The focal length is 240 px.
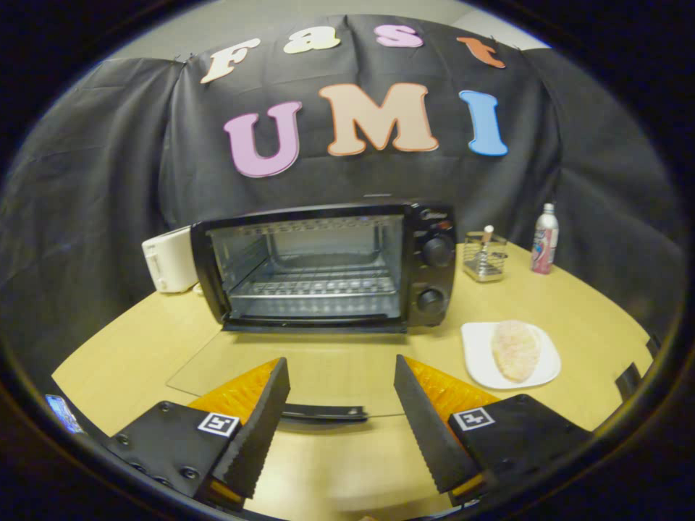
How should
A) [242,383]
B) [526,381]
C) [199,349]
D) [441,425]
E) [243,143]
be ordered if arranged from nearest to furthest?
[441,425], [242,383], [526,381], [199,349], [243,143]

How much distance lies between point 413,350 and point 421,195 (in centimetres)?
58.9

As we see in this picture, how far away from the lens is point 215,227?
26.9 centimetres

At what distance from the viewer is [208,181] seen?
75.2 cm

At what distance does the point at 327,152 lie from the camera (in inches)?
26.96

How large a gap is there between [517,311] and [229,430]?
444mm

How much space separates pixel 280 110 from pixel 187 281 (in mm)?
694

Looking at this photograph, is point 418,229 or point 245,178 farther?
point 245,178

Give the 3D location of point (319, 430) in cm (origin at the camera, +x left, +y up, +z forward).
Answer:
(2.6, -18.8, 17.1)

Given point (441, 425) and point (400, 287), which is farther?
point (400, 287)

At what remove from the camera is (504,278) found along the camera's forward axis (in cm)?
46.0

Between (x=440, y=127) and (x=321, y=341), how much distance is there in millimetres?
776

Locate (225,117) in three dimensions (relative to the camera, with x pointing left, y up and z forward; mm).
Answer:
(463, 643, 661)

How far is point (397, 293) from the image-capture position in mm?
319

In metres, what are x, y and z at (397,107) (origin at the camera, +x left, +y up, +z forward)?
(-0.164, 0.569, 0.600)

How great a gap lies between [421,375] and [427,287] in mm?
190

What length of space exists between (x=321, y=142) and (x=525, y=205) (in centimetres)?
76.8

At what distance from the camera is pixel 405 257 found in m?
0.274

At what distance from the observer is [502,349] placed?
0.229m

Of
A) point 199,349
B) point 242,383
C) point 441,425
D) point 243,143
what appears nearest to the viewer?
point 441,425

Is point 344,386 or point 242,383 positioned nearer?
point 242,383

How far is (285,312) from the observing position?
1.088 ft

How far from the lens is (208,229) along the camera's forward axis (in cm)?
27.0
